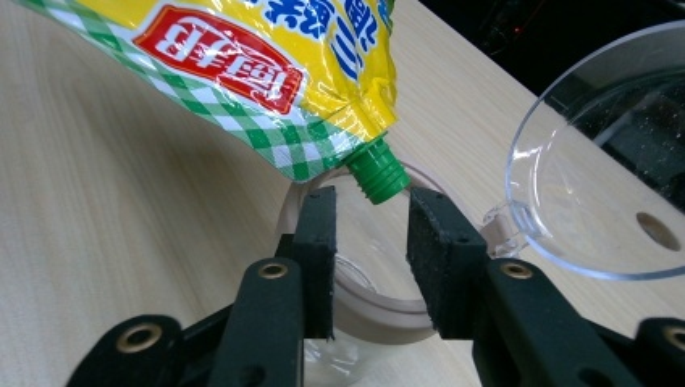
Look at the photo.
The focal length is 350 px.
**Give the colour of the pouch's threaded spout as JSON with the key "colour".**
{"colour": "green"}

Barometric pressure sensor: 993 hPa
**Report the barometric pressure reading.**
993 hPa

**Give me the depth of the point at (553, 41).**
The point at (553, 41) sits about 1671 mm away.

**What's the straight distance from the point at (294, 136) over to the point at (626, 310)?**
Estimated: 322 mm.

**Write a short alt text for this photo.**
A yellow pouch with an open spout is tipped over a clear container, with black gripper jaws in the foreground.

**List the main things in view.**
A spouted pouch, a clear container, a round transparent lid, a pale wood-grain tabletop and a black two-jaw gripper are in view.

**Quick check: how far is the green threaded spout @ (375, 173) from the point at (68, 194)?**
That's roughly 183 mm.

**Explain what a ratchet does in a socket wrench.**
It lets the handle swing back without turning the fastener, so you can keep tightening or loosening without removing the wrench.

